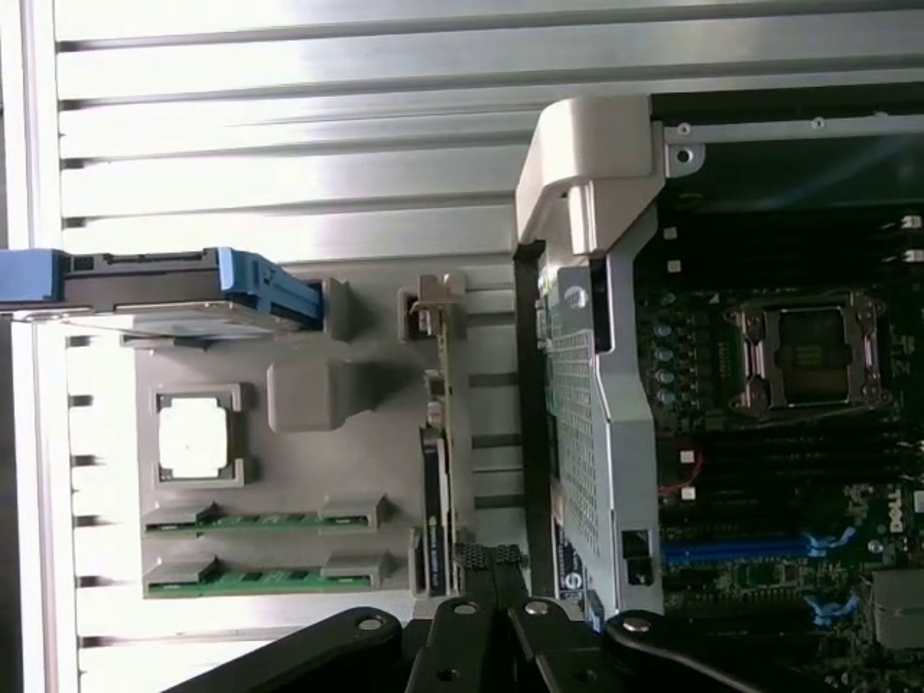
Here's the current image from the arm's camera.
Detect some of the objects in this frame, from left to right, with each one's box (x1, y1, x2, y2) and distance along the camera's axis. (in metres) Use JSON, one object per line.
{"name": "blue hard drive caddy", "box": [0, 247, 323, 339], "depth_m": 0.220}
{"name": "green RAM stick", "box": [144, 513, 370, 536], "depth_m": 0.349}
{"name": "green RAM stick", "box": [147, 569, 371, 598], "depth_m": 0.348}
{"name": "computer motherboard", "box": [635, 208, 924, 692], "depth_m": 0.350}

